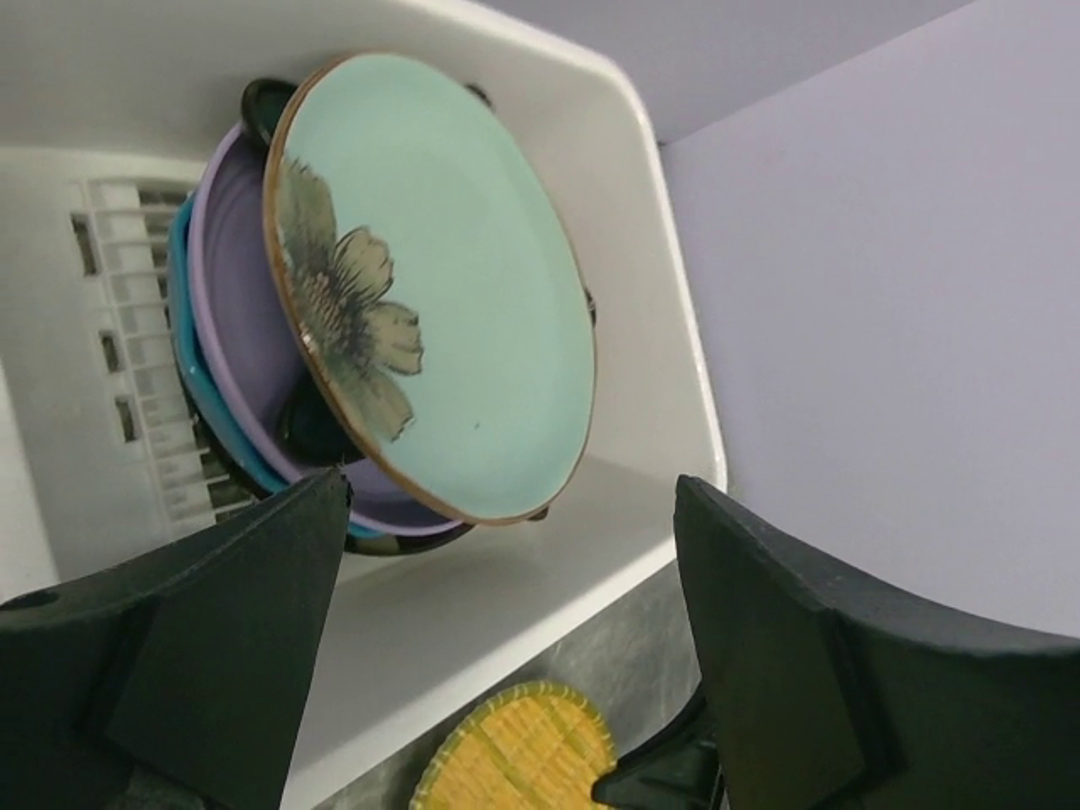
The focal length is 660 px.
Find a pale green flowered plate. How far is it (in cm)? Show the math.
Pixel: (426, 269)
Opposite edges: (322, 69), (541, 507)
Size in pixels = sqrt((541 - 322)^2 + (507 - 69)^2) = 490 px
Actual size: about 18.8 cm
Distance = focal length * actual size / size in pixels = 660 * 18.8 / 490 = 25.3 cm
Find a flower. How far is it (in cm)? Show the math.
Pixel: (365, 336)
Opposite edges: (285, 159), (405, 427)
Size in pixels = sqrt((405 - 285)^2 + (427 - 159)^2) = 294 px
Actual size: about 9.9 cm
Distance = focal length * actual size / size in pixels = 660 * 9.9 / 294 = 22.2 cm
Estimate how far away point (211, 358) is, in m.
0.219
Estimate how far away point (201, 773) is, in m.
0.086
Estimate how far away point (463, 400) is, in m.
0.279
